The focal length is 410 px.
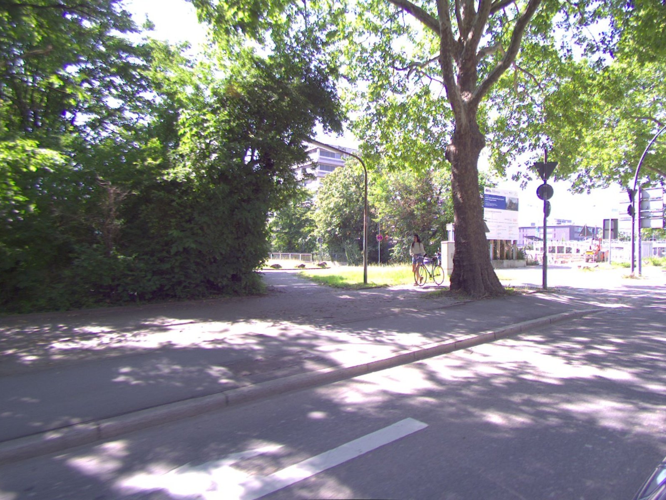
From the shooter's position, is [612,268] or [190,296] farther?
[612,268]

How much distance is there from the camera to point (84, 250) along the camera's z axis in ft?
32.7

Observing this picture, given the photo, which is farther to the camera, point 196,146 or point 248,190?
point 248,190

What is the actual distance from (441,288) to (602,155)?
1981 cm

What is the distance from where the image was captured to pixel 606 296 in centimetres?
1267

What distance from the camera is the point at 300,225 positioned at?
5854cm

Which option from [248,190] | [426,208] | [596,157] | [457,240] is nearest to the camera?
[248,190]

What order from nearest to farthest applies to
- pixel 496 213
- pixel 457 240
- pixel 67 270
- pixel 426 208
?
pixel 67 270
pixel 457 240
pixel 496 213
pixel 426 208

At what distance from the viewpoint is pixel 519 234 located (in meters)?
36.3

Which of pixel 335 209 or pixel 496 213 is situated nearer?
pixel 496 213

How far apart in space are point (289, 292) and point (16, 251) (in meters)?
6.62

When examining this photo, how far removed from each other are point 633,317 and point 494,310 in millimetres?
3142

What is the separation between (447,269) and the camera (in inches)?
659

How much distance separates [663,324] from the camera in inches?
315

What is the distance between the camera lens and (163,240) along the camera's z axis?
32.5 feet

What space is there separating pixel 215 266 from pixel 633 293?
43.4ft

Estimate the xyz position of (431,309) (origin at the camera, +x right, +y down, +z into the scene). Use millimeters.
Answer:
(2158, 1249, 8986)

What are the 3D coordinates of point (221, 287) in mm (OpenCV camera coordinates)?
(-2824, 923, 10689)

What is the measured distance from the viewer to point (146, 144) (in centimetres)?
1039

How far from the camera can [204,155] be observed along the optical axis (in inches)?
382

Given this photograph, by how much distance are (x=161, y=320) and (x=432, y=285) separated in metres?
8.17

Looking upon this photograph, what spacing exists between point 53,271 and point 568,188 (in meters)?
30.4

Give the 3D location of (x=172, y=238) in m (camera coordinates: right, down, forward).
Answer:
(-3.57, -0.25, 9.40)
